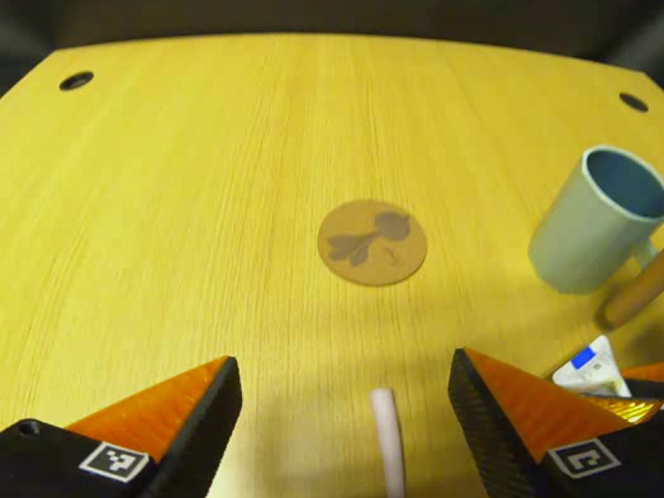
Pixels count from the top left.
1. Where would the cup land, bottom or top, once the image is given a quarter-turn clockwise?
bottom
2. If x were measured leftward from the right edge, which of the cup and the image centre would have the higher x, the object or the centre?
the centre
